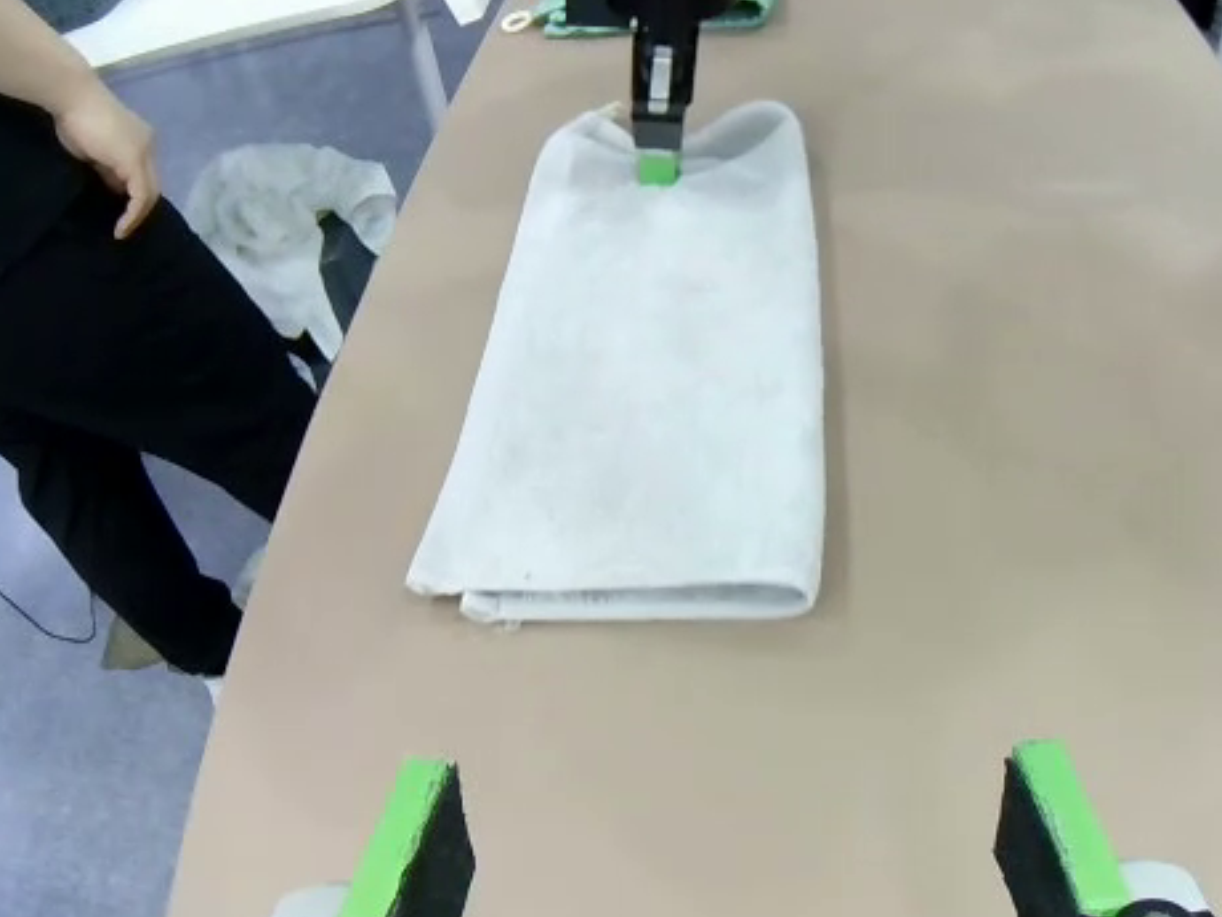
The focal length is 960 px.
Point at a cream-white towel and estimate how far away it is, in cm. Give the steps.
Location: (654, 376)
Edge pixels: (481, 365), (821, 359)
Size in pixels = sqrt((821 - 481)^2 + (365 - 359)^2) = 340 px
Actual size ≈ 17.3 cm
Distance from the camera = focal length * actual size / size in pixels = 960 * 17.3 / 340 = 48.8 cm
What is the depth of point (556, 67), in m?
0.66
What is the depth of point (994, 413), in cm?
44.8
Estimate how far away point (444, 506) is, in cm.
43.1
